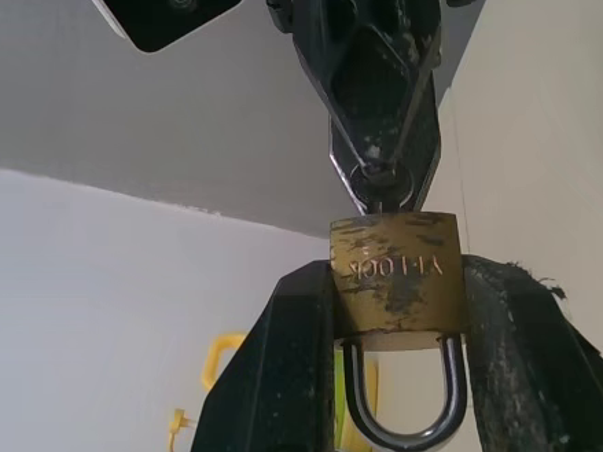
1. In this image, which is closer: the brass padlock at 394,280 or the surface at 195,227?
The brass padlock at 394,280.
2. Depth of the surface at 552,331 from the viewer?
6.6 cm.
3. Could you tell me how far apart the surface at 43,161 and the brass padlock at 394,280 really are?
87.3 cm.
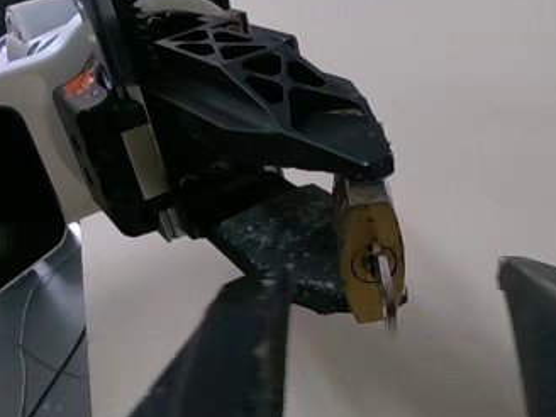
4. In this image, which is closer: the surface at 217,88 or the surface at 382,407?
The surface at 217,88.
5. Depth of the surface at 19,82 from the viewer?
16.4 cm.
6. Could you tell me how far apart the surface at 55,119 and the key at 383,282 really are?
9.7 cm.
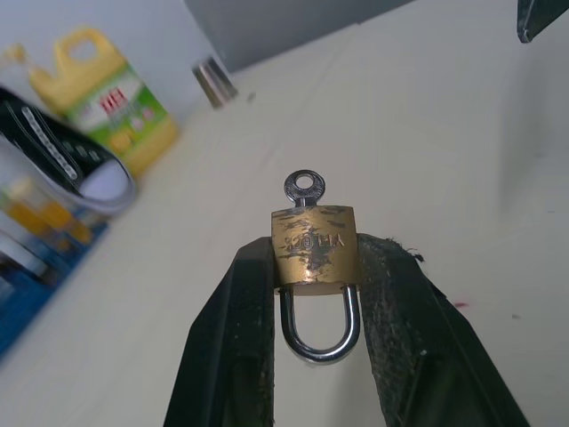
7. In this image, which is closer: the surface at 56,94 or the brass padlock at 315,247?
The brass padlock at 315,247.
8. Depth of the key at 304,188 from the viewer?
10.2 cm.
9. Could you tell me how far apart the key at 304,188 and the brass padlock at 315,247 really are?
2.1 cm.
